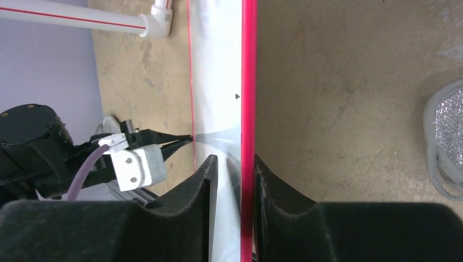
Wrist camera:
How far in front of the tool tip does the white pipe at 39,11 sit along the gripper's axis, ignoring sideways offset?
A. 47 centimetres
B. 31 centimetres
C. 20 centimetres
C
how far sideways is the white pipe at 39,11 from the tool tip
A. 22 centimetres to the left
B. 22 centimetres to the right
A
